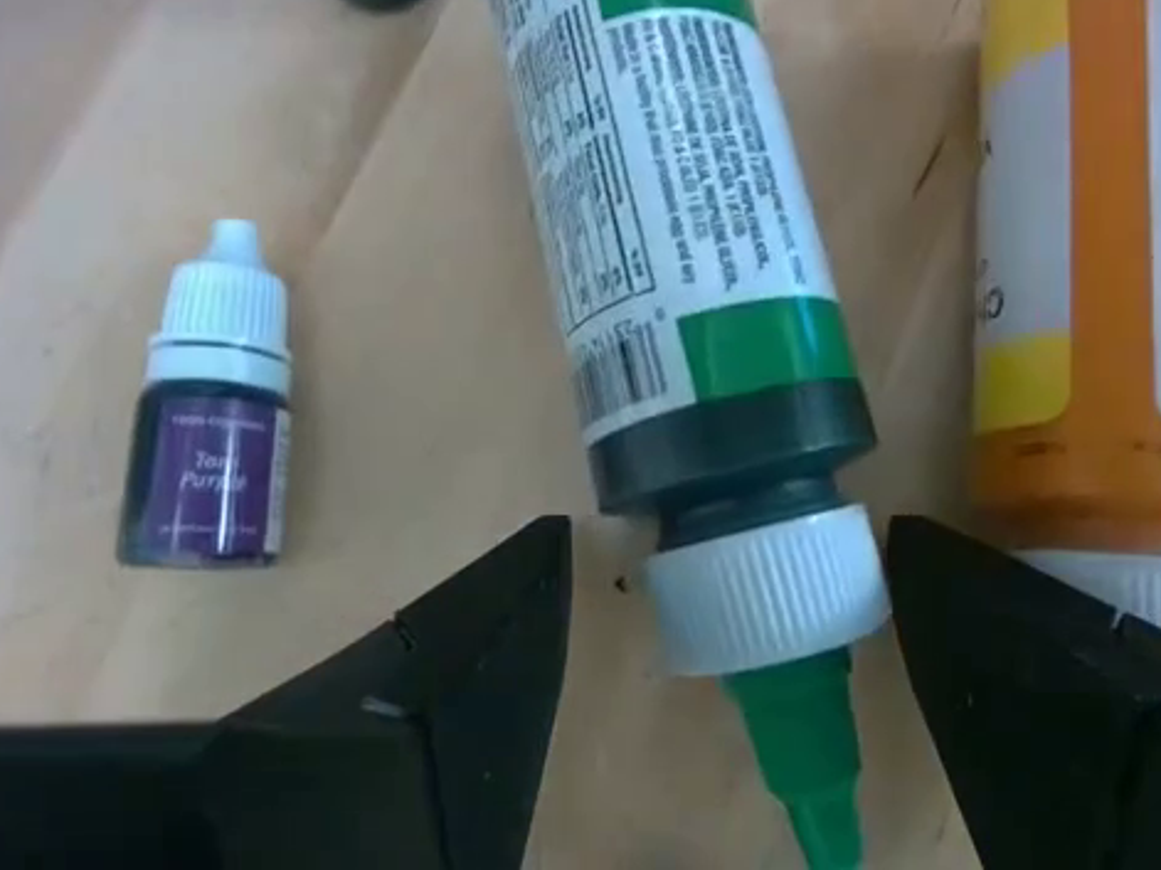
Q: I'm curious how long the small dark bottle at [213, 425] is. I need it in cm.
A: 5
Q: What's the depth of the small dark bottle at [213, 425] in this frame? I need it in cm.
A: 10
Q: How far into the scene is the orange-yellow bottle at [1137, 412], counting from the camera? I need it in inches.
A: 3
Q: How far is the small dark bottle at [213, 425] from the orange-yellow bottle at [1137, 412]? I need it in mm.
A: 110
